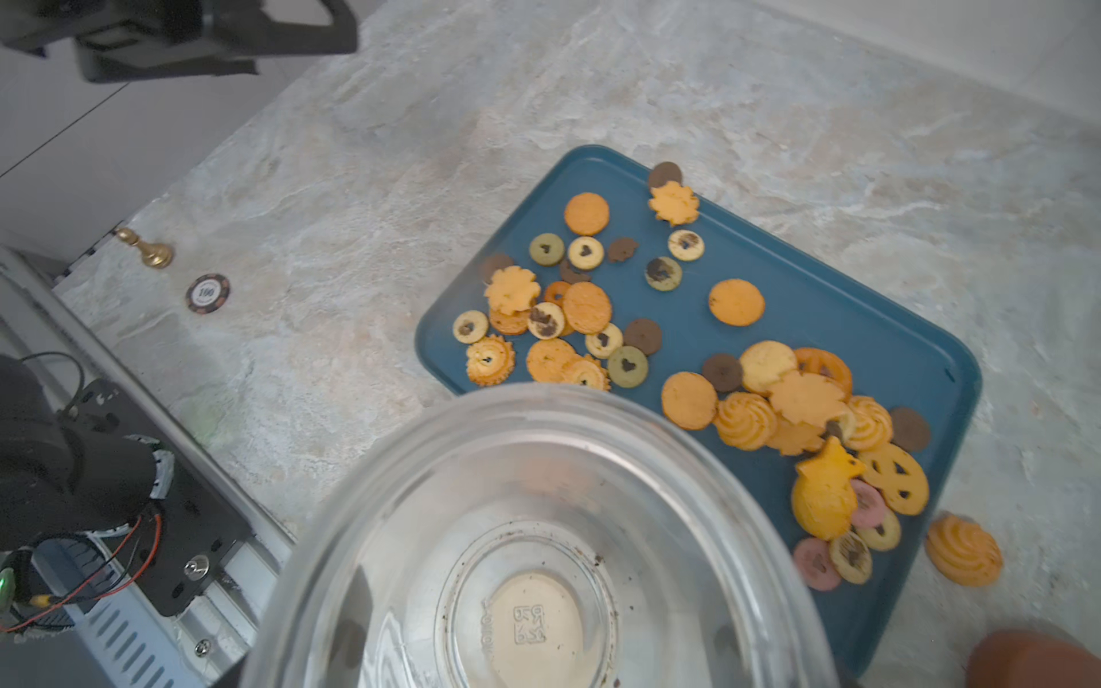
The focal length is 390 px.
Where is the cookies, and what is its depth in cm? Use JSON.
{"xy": [804, 399], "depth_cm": 26.5}
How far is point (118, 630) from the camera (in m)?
0.278
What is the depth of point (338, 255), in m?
0.377
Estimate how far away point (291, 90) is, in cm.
46.0
